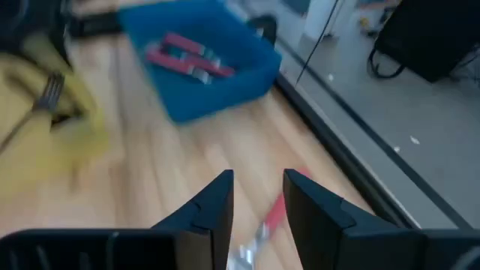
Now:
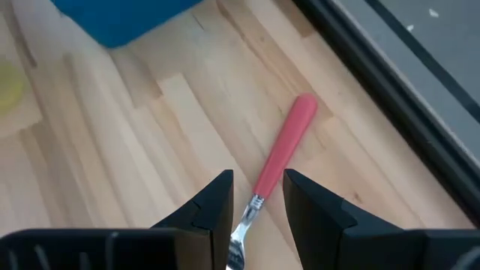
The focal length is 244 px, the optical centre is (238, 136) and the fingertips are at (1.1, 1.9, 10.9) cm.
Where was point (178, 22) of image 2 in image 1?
[223, 116]
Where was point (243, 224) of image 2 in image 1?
[252, 250]
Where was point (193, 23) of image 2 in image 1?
[232, 119]
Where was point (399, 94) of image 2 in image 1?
[359, 171]
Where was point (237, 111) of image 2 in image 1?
[254, 173]
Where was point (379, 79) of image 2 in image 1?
[347, 162]
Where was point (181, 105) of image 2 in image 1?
[218, 167]
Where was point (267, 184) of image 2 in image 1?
[271, 223]
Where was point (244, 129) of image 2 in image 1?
[258, 183]
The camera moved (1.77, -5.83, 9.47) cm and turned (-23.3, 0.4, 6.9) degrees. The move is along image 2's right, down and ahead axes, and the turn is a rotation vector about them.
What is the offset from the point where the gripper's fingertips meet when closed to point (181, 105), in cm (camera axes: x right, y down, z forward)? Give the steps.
In image 1: (218, 167)
Lens distortion: small
Without the rotation = (218, 167) rotated by (23.3, -0.4, -6.9) degrees = (213, 68)
Parallax in y = 68 - 105 = -37 px
Pixels from centre = 68 - 136 = -68 px
Depth = (focal length * move down - pixels from centre * move ahead) / parallax = (244 * (-5.83) - (-68) * 9.47) / (-37) = (-1422.52 - (-643.96)) / (-37) = -778.56 / (-37) = 21.0 cm
Right of the camera = (x - centre x) * depth / focal length = (181 - 238) * 21.0 / 244 = -4.9 cm
Down from the camera = (y - centre y) * depth / focal length = (105 - 136) * 21.0 / 244 = -2.7 cm
Offset = (right, down, depth) - fingertips = (-4.9, -2.7, 21.0) - (1.1, 1.9, 10.9) = (-6.0, -4.6, 10.1) cm
Between the fingers? no
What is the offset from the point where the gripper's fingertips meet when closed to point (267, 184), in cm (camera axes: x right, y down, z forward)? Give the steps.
In image 1: (271, 223)
Lens distortion: small
Without the rotation = (271, 223) rotated by (23.3, -0.4, -6.9) degrees = (271, 116)
Parallax in y = 116 - 184 = -68 px
Pixels from centre = 116 - 136 = -20 px
Depth = (focal length * move down - pixels from centre * move ahead) / parallax = (244 * (-5.83) - (-20) * 9.47) / (-68) = (-1422.52 - (-189.4)) / (-68) = -1233.12 / (-68) = 18.1 cm
Right of the camera = (x - centre x) * depth / focal length = (267 - 238) * 18.1 / 244 = 2.2 cm
Down from the camera = (y - centre y) * depth / focal length = (184 - 136) * 18.1 / 244 = 3.6 cm
Offset = (right, down, depth) - fingertips = (2.2, 3.6, 18.1) - (1.1, 1.9, 10.9) = (1.1, 1.7, 7.2) cm
Between the fingers? no
